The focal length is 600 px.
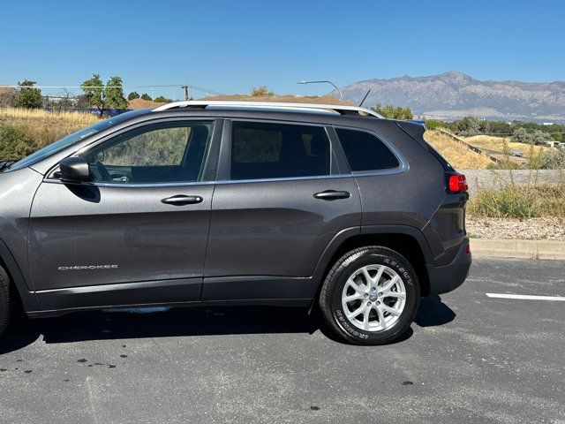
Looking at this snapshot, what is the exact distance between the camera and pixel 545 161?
687 inches

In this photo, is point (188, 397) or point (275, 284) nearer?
point (188, 397)

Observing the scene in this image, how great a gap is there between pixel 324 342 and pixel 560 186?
751cm

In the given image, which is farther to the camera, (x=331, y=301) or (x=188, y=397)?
(x=331, y=301)

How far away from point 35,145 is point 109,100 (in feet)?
97.5

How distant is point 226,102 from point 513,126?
238 ft

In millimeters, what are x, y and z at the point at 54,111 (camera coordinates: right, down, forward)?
(-13972, -6135, 36688)

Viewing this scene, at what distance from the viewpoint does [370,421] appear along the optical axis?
357 cm

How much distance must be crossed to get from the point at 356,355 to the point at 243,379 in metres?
0.96

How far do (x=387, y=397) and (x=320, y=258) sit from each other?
115 centimetres

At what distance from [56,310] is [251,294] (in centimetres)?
139

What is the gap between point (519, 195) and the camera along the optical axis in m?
10.5

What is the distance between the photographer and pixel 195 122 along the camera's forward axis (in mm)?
4582

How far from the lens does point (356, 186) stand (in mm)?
4609

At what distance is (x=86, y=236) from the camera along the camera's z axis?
4.16 meters

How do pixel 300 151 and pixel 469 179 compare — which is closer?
pixel 300 151

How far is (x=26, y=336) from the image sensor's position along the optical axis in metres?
4.76

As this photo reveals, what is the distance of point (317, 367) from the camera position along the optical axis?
433 cm

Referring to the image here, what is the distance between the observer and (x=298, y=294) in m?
4.61

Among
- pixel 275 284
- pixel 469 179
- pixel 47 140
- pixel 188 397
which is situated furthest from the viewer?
pixel 47 140

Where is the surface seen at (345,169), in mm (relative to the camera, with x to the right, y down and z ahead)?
(493, -334, 4676)

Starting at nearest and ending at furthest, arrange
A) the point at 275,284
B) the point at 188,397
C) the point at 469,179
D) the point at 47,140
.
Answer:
1. the point at 188,397
2. the point at 275,284
3. the point at 469,179
4. the point at 47,140

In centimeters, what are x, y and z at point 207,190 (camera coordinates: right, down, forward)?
(-54, -16, 436)
